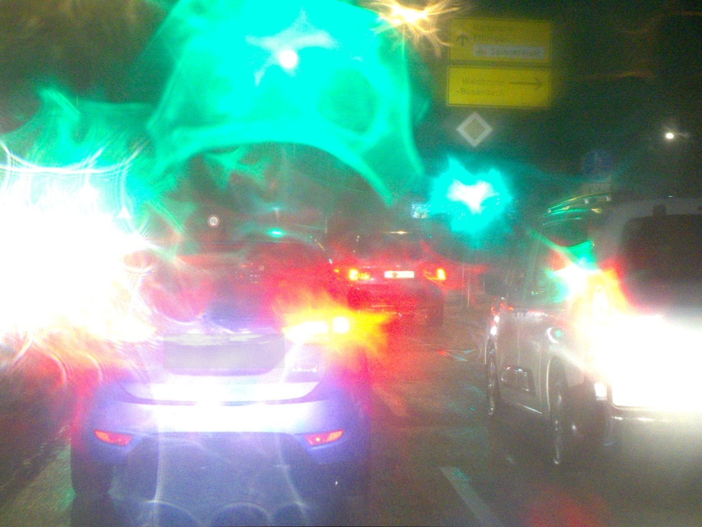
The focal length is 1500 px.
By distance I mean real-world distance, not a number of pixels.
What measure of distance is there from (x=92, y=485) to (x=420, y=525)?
1.73 m

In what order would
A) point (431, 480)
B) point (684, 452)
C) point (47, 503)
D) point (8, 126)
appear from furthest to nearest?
point (8, 126) → point (431, 480) → point (684, 452) → point (47, 503)

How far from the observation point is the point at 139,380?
789 centimetres

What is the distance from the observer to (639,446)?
29.0ft

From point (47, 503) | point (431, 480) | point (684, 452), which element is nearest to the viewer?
point (47, 503)

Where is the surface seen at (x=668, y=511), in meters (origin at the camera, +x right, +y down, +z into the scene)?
(1.85, 1.43, 8.79)

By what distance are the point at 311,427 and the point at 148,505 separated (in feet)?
3.09

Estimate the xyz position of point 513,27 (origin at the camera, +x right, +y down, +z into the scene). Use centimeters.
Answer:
(353, -507, 3259)

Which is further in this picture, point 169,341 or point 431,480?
point 431,480

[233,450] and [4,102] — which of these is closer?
[233,450]

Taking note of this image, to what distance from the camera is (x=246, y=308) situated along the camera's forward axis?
26.0 feet

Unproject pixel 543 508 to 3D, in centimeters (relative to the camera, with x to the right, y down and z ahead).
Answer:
(110, 140, 865)

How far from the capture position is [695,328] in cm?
887

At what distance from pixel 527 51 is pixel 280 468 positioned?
84.3 feet

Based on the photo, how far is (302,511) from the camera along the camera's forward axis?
7951 mm

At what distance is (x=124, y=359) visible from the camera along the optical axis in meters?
7.94

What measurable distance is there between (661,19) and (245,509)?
26308mm

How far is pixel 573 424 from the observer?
351 inches

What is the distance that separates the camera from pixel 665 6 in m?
28.4

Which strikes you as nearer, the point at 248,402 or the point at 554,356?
the point at 248,402

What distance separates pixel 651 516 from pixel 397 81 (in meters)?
24.5

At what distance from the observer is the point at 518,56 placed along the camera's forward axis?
32.6m

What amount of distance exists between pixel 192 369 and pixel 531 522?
205 cm
